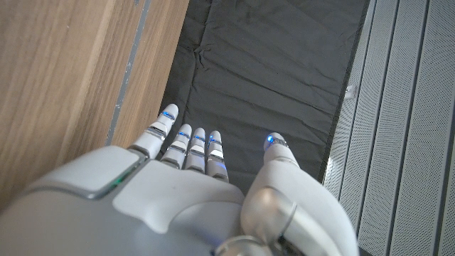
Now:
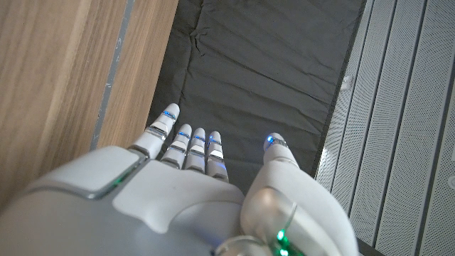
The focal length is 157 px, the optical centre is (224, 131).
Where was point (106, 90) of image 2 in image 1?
[115, 111]
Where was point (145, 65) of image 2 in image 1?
[152, 83]
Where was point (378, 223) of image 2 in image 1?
[390, 237]
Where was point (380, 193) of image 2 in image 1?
[390, 205]
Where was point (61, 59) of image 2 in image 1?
[77, 89]
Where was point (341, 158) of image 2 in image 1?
[347, 168]
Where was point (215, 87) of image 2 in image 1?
[218, 100]
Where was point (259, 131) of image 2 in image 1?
[263, 142]
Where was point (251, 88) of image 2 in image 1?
[254, 100]
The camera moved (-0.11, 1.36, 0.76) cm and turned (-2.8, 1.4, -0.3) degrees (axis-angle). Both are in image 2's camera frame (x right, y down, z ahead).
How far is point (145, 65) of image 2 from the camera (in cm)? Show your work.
Match in image 1: (152, 83)
Lens distortion: small, but non-square pixels can throw off triangulation
Depth by eye ≈ 35.5 cm
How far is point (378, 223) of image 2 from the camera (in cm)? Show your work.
Match in image 1: (390, 237)
Lens distortion: small, but non-square pixels can throw off triangulation
Depth by eye ≈ 108.3 cm
